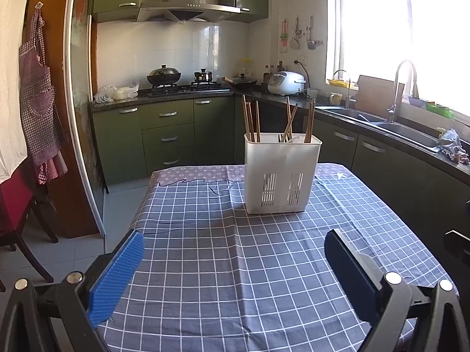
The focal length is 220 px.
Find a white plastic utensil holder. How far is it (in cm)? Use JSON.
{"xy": [282, 176], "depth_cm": 41.2}
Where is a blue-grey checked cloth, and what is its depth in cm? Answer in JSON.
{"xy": [236, 276], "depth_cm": 30.7}
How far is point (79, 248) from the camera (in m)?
1.145
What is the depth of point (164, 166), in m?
1.945
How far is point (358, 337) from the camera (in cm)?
19.2
